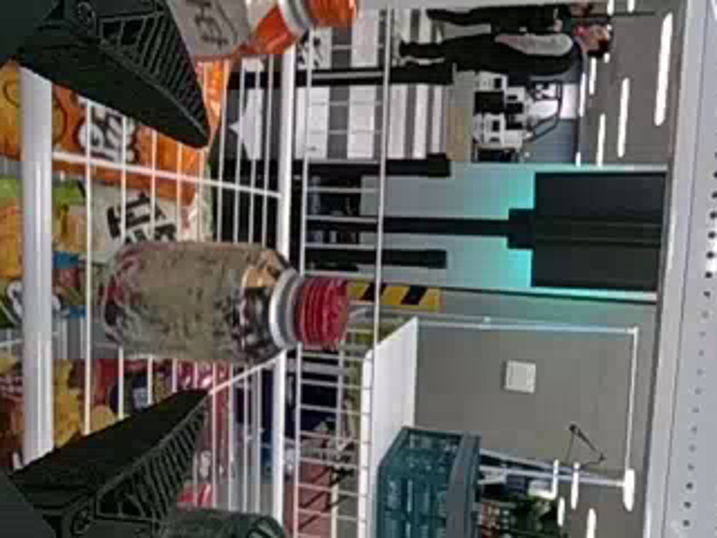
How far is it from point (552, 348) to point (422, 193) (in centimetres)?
88.8

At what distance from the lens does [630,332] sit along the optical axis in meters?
1.848

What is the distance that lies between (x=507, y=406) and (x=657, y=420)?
1774mm

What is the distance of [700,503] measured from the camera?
1.234 ft

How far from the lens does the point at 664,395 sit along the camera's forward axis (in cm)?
37.9

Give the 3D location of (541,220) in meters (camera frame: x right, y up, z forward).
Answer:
(0.490, 0.129, 1.262)

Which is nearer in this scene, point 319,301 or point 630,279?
point 319,301

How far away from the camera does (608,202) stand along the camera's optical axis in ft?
4.135

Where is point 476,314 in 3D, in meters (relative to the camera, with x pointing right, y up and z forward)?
(0.518, -0.202, 2.098)

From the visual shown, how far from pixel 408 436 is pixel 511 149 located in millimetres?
7786

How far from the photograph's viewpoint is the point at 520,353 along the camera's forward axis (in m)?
2.017

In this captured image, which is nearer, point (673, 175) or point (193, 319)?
point (193, 319)

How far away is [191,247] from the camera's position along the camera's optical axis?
0.271 metres

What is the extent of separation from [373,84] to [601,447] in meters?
1.678

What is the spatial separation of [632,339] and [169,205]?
1.901m

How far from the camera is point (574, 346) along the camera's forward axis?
1931 mm

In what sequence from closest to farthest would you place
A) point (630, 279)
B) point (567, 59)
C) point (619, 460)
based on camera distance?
point (630, 279)
point (619, 460)
point (567, 59)

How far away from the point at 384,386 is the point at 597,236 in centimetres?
70.2

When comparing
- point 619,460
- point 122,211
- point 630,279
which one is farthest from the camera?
point 619,460

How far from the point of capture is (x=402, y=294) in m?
2.174

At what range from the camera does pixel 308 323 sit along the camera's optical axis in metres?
0.248

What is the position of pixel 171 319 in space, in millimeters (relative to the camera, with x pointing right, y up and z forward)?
(-93, -25, 253)
